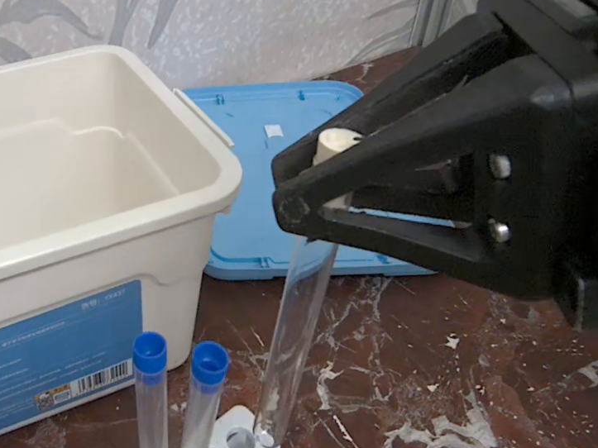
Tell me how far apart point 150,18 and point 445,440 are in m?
0.51

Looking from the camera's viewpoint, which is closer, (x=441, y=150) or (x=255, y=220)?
(x=441, y=150)

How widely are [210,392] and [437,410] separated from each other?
249 mm

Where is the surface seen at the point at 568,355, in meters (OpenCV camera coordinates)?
(0.188, 0.091, 0.523)

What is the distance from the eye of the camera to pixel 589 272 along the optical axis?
0.19 m

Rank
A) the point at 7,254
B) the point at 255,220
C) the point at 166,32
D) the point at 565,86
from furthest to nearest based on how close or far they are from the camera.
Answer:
the point at 166,32, the point at 255,220, the point at 7,254, the point at 565,86

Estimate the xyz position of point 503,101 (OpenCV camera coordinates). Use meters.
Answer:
(0.049, -0.030, 0.171)

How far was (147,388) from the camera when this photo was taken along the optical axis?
0.25 meters

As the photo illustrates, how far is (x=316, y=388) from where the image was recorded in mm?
454

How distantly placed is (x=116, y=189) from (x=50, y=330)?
0.721ft

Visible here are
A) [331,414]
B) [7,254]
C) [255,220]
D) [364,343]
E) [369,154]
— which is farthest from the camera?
[255,220]

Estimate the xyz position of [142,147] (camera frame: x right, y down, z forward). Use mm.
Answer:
(-129, -60, 453)

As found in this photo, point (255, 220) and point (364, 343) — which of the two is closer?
point (364, 343)

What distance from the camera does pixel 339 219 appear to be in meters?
0.20

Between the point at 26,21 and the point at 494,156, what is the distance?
21.23 inches

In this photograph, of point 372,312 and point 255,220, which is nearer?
point 372,312

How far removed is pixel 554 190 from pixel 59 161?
0.41 metres

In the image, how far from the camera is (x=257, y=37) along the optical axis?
79.1cm

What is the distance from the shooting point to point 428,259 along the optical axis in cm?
20.3

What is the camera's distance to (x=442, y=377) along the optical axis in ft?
1.59

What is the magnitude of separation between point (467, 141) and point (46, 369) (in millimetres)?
283

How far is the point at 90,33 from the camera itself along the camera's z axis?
61.4cm

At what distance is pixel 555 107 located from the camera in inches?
6.60
